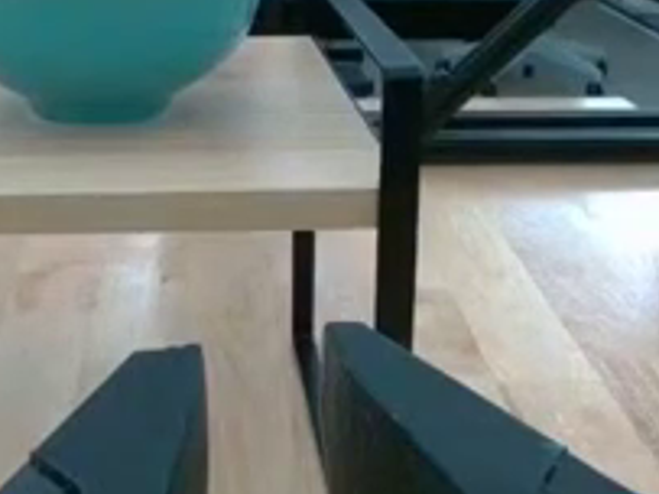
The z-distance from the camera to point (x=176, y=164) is 0.30 metres.
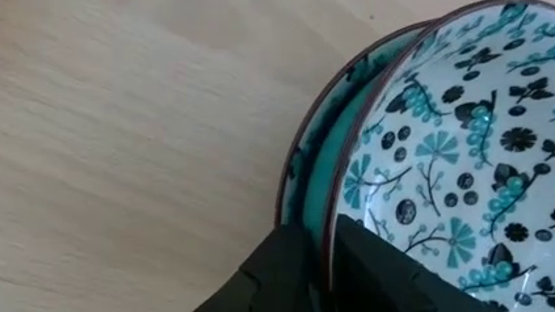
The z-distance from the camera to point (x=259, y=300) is 0.06 metres.
